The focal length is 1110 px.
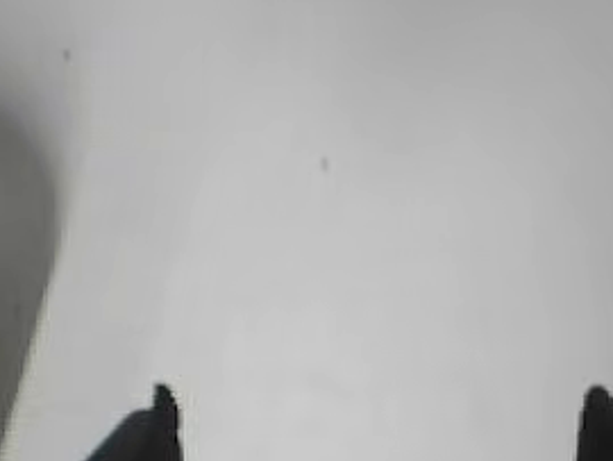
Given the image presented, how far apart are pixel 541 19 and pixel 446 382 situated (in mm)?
99

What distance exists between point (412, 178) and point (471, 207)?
17 millimetres

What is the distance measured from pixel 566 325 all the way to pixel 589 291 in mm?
11

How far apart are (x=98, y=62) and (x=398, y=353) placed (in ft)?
0.360

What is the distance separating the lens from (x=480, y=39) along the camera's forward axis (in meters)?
0.288

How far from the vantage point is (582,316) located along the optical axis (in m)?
0.291

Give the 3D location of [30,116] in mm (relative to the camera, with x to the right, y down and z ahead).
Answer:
(-72, -30, 299)

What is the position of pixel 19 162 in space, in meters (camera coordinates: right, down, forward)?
(-0.075, -0.018, 0.300)

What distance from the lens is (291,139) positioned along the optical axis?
0.294 meters

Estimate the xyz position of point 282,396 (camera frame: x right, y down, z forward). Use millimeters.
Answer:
(-6, 45, 299)

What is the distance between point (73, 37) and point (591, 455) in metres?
0.220

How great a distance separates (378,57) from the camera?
0.952 ft

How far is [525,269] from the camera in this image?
0.955 feet

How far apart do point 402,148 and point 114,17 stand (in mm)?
82

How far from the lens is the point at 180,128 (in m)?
0.296

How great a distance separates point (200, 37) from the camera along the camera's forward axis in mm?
294

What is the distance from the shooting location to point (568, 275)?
290 mm

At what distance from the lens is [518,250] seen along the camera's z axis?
0.954 ft
